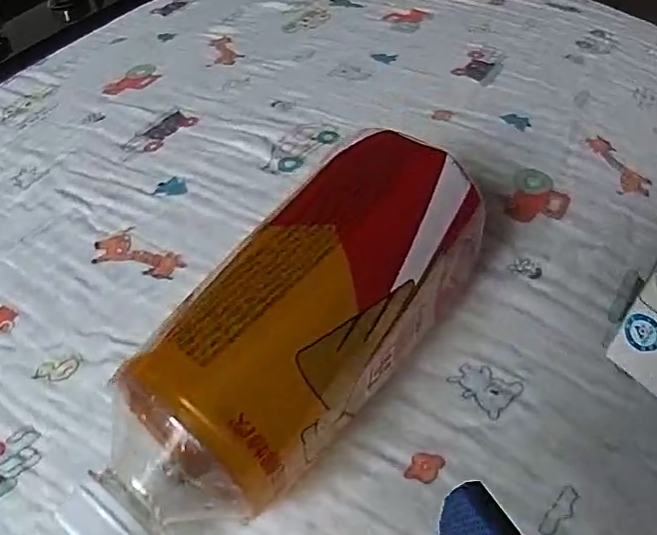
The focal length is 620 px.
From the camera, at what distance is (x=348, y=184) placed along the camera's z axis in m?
0.216

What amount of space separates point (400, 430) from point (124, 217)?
184mm

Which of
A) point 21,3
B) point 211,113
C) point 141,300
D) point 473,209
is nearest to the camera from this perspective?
point 473,209

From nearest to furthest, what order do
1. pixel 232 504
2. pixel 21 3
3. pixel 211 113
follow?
pixel 232 504
pixel 211 113
pixel 21 3

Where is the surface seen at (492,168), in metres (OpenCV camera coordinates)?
(0.091, -0.054, 0.326)

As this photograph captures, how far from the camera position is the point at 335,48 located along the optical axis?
16.96 inches

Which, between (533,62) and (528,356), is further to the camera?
(533,62)

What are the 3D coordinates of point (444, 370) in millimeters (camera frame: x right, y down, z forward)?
(47, 40, 240)

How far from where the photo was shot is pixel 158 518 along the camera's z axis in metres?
0.166

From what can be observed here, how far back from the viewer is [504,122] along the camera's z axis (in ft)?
1.170

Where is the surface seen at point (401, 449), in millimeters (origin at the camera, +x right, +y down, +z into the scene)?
(28, 65, 217)

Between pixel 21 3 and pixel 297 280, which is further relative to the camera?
pixel 21 3

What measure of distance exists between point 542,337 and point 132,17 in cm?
45.3

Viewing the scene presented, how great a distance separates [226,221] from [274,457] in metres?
0.162

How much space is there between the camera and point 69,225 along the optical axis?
0.311m

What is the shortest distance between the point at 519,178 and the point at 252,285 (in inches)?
7.57

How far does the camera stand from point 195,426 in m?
0.159

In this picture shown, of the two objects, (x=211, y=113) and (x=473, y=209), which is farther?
(x=211, y=113)

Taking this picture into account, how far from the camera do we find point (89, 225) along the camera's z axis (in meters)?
0.310

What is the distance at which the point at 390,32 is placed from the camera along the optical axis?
446mm

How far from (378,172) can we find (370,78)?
0.200m

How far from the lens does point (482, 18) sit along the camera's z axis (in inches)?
18.11

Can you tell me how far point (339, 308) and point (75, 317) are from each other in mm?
144
